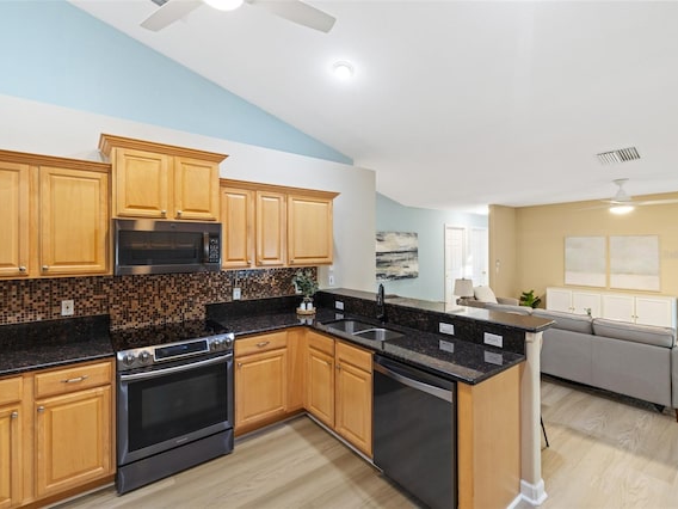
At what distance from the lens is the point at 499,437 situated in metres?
2.00

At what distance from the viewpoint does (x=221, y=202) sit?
2.95 m

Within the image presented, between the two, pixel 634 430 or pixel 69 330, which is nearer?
pixel 69 330

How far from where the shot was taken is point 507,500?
2.10 meters

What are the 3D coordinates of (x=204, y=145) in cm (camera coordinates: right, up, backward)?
(-129, 104, -323)

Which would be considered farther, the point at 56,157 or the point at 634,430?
the point at 634,430

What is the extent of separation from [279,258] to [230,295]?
1.98 feet

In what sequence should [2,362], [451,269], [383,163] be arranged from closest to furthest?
[2,362]
[383,163]
[451,269]

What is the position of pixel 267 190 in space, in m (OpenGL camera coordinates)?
(-0.68, 0.60, -3.22)

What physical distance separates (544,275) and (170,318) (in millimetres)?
7428

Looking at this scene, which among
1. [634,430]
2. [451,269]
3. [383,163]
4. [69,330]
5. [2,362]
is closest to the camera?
[2,362]

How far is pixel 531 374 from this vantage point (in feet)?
6.97

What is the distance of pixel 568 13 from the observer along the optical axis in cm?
216

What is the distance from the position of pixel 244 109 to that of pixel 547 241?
6.78 m

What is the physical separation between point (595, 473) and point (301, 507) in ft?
6.72

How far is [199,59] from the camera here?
10.3 feet

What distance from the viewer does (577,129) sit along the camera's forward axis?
3463 millimetres

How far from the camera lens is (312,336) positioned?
9.82ft

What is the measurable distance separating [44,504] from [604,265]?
328 inches

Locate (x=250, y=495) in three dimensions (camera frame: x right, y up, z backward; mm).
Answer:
(-580, -1557, -2198)

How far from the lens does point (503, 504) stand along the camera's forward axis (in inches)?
80.8

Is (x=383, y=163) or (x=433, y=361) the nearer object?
(x=433, y=361)

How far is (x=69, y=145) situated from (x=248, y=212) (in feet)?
4.71
